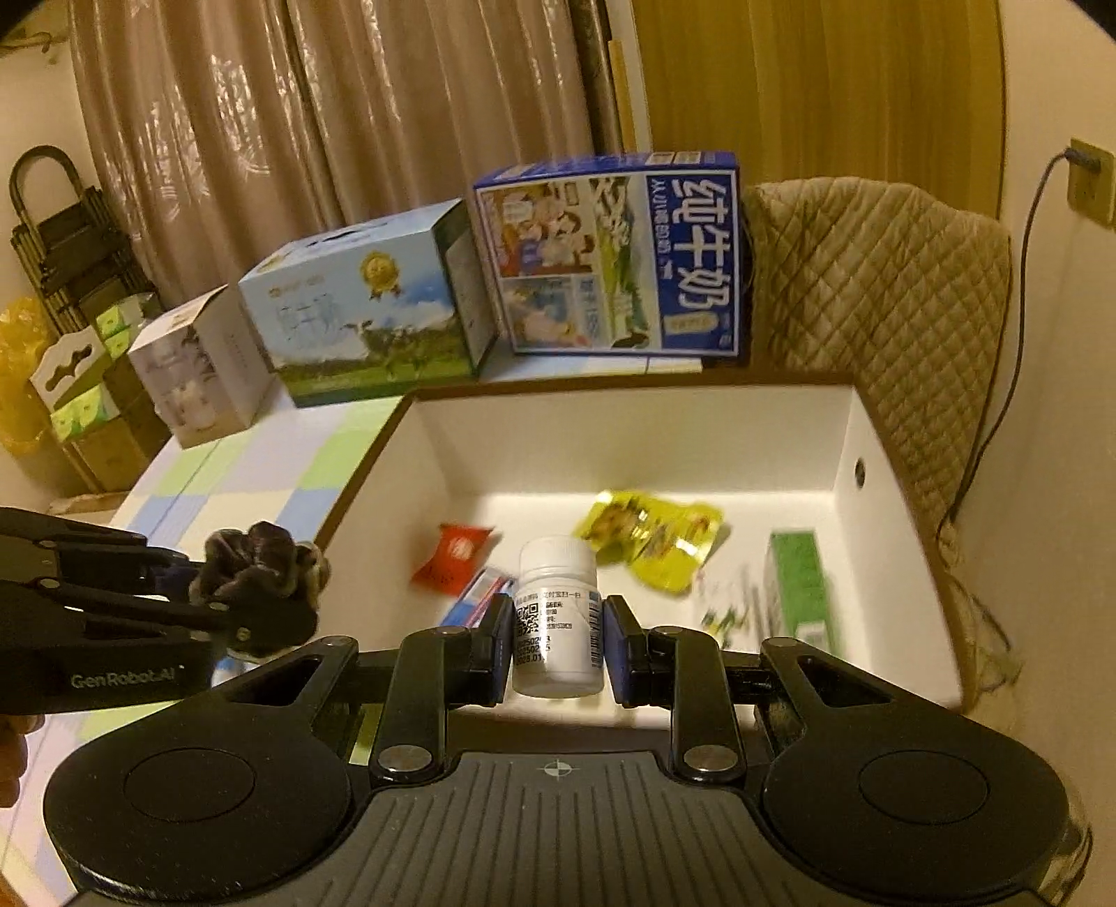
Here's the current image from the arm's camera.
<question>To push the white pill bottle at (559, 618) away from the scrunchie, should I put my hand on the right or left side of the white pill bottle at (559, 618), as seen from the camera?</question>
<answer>left</answer>
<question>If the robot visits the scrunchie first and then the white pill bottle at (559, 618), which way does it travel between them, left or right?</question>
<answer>right</answer>
